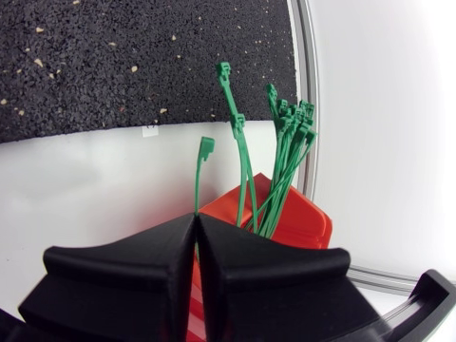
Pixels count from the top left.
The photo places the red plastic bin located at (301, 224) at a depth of 7 inches.
